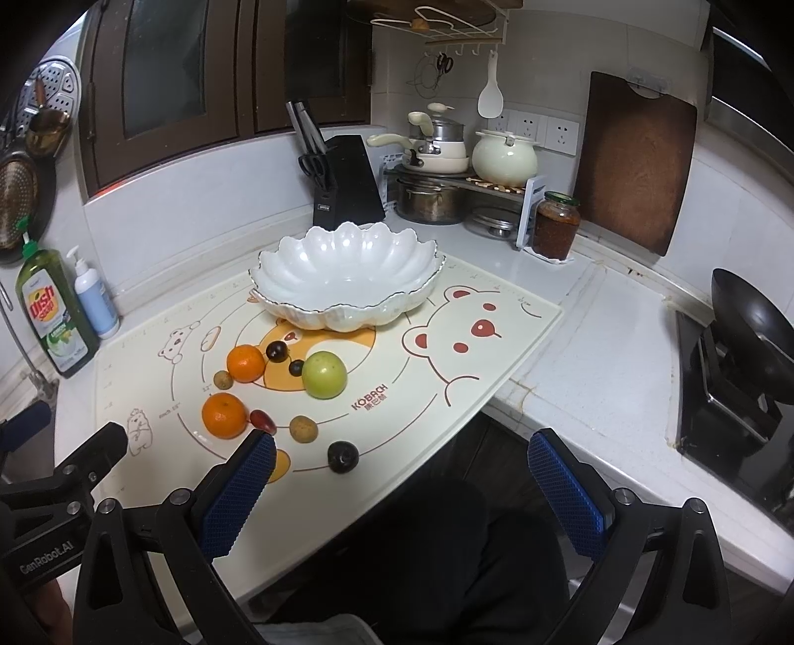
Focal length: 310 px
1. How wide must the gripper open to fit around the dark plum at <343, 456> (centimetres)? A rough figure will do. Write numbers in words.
Three centimetres.
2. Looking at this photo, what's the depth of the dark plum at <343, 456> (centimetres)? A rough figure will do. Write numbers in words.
Twenty-five centimetres.
